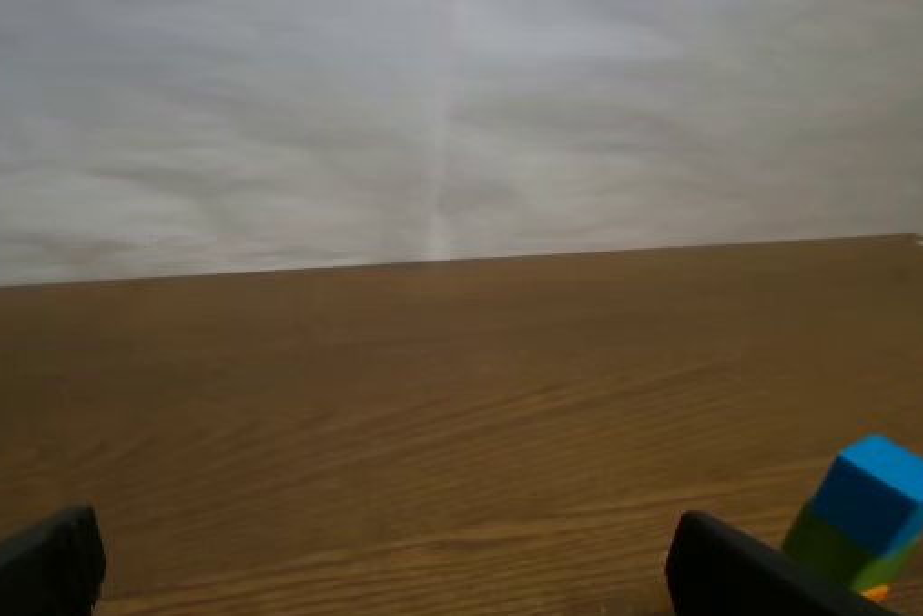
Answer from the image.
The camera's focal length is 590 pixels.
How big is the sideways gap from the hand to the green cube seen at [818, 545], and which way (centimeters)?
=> Close to 16.8 cm right.
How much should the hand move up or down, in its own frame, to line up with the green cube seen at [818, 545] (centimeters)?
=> It's 10.6 cm down in the gripper's frame.
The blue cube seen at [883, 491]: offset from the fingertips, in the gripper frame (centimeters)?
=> You'd move 17.3 cm right, 6.9 cm down and 10.0 cm forward.
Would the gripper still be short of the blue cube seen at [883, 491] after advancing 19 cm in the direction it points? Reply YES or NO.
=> NO
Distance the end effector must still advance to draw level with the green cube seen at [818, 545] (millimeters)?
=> Approximately 110 mm.
